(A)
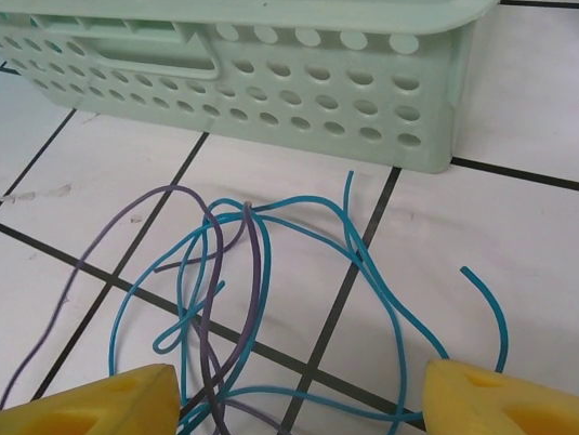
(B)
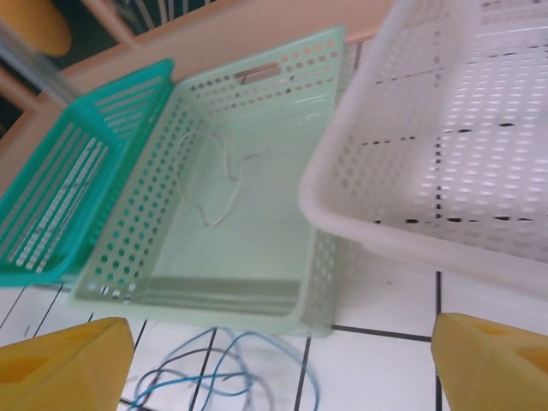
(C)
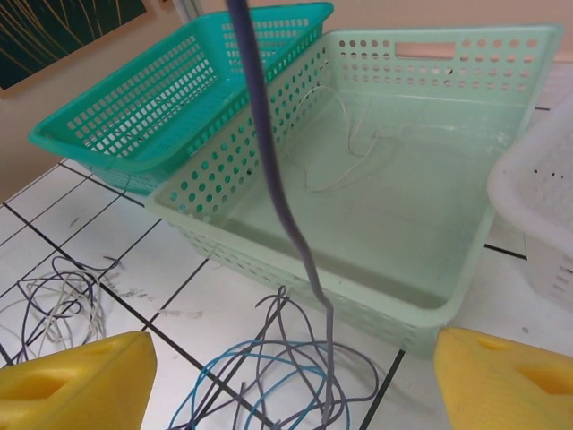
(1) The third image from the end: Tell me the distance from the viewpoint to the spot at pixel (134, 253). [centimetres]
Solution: Approx. 19.4cm
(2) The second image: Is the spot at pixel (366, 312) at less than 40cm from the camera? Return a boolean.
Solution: True
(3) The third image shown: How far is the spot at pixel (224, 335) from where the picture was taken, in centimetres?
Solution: Approx. 29.0cm
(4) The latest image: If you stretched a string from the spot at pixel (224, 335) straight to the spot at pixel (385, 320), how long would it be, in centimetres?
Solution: Approx. 13.8cm
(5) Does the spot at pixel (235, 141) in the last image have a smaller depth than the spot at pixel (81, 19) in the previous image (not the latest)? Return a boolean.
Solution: True
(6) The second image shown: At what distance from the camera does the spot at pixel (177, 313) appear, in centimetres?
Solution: Approx. 25.7cm
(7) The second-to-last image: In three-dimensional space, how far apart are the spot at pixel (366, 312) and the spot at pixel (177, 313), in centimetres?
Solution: Approx. 15.1cm
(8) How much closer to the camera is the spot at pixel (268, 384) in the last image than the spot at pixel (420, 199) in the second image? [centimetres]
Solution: 5.0cm
